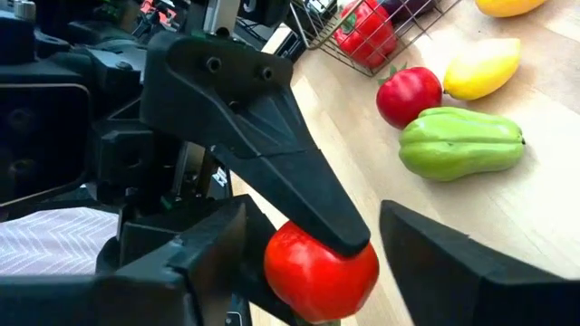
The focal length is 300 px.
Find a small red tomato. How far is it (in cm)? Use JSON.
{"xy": [319, 271], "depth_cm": 8.4}
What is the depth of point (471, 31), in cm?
34.7
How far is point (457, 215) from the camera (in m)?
0.29
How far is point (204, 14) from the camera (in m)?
0.11
